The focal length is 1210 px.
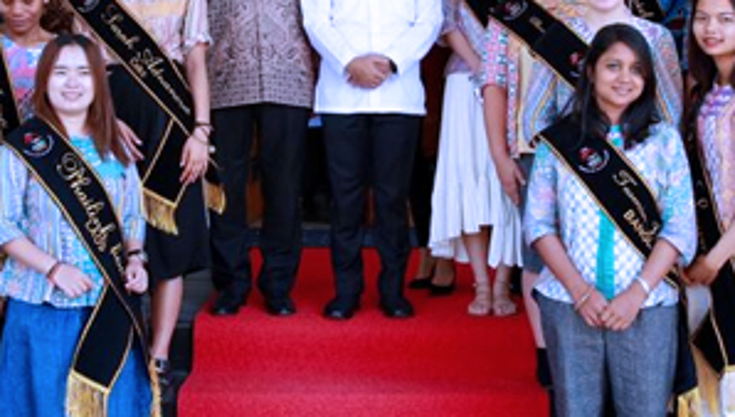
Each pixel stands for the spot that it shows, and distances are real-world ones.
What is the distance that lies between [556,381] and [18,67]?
5.32 ft

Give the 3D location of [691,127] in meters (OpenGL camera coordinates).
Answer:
(0.82, 0.21, -3.07)

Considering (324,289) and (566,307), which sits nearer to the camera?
(566,307)

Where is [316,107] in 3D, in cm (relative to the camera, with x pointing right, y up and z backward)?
(-16, 32, -382)

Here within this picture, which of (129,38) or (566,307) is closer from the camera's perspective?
(566,307)

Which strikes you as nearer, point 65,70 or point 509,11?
point 65,70

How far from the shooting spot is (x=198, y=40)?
354 cm

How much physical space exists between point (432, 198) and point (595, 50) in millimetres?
1182

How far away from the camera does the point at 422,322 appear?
3.82m

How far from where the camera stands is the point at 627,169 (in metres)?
2.85

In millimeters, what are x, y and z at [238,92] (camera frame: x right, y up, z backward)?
(-406, 364, -3791)

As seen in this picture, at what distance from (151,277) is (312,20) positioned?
39.3 inches

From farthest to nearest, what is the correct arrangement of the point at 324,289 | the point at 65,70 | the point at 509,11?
1. the point at 324,289
2. the point at 509,11
3. the point at 65,70

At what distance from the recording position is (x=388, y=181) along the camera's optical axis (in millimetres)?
3811

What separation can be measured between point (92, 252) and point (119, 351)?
0.81ft

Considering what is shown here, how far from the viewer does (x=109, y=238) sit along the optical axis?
287 centimetres

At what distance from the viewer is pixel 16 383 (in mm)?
2872

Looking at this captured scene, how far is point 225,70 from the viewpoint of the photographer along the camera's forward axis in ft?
12.5

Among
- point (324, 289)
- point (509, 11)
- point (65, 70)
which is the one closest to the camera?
point (65, 70)

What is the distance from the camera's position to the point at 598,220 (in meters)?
2.86

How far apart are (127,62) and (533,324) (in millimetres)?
1388

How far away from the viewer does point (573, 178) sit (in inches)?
113

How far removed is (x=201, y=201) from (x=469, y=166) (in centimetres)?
90
